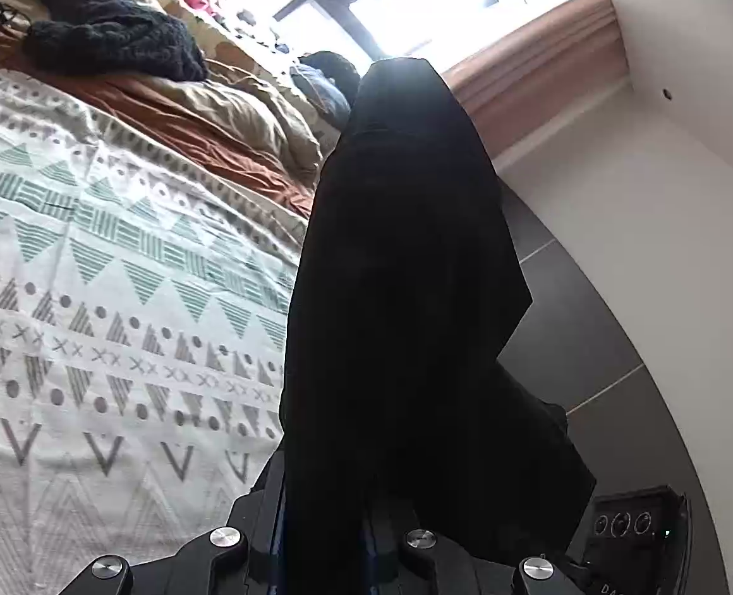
* **distance the patterned white quilt at (2, 335) to the large black garment at (400, 303):** 35.3cm
* **the point at (375, 540) distance to camera:** 7.2cm
* **the large black garment at (400, 303) distance from lens:** 9.8cm
